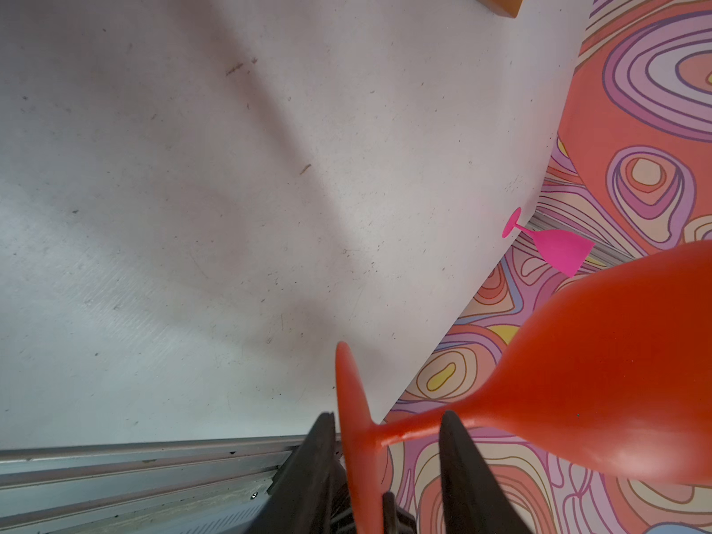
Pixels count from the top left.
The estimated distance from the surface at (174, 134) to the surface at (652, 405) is 21.3 centimeters.
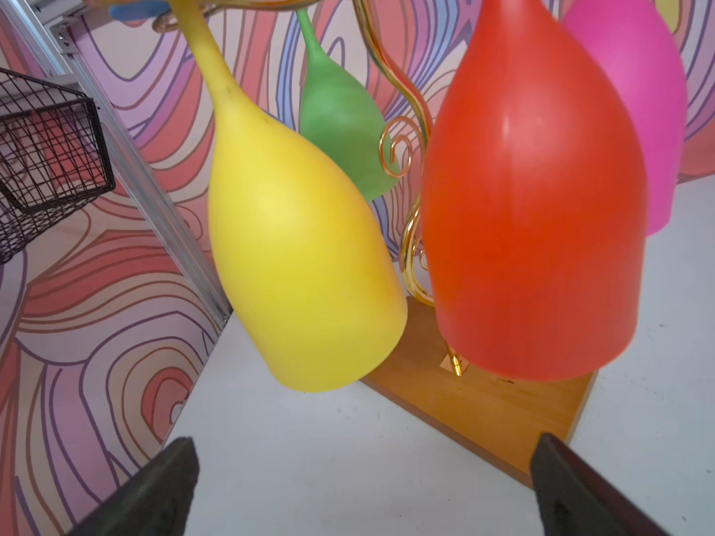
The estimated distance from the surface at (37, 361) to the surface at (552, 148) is 49.8 centimeters.
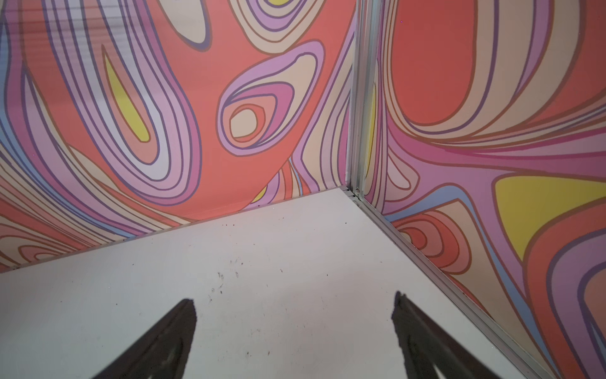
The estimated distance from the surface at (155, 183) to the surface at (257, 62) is 31.3 centimeters.
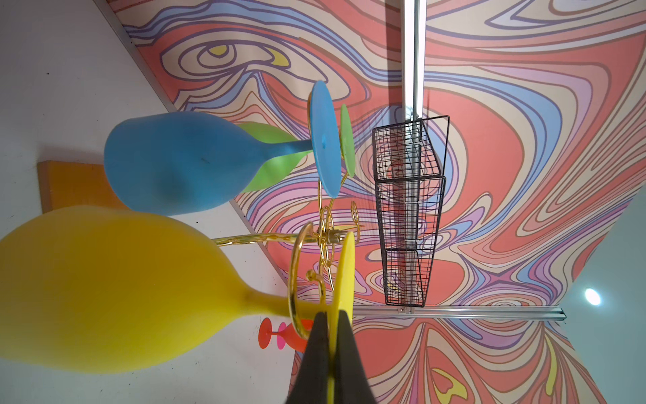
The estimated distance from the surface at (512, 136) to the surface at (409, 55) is 28.6 centimeters.
